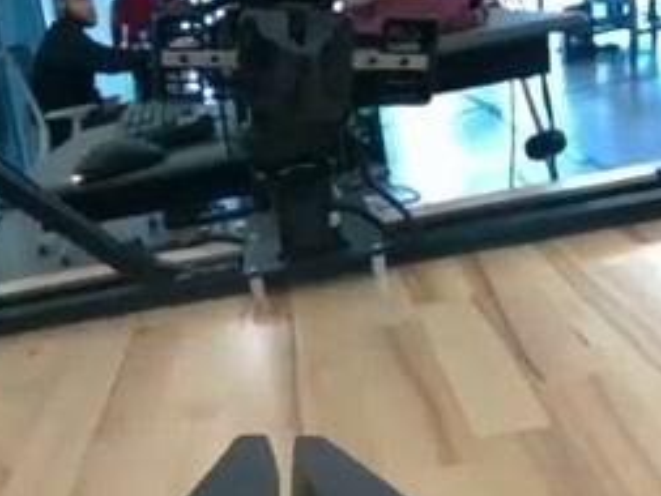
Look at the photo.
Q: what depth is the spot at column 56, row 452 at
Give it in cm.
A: 51.9 cm
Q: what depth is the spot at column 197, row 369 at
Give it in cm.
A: 61.0 cm
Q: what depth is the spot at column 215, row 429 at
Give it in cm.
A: 51.8 cm
